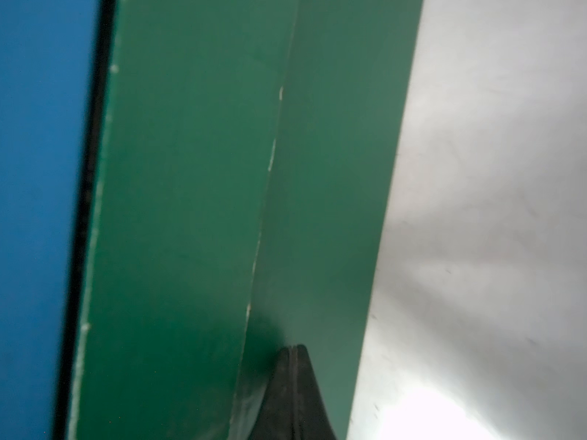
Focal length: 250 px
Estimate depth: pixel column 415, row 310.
116 millimetres.
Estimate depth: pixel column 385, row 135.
121 millimetres.
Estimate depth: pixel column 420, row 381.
112 millimetres.
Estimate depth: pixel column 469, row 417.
98 millimetres.
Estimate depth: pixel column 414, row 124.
124 millimetres.
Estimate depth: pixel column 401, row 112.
128 millimetres.
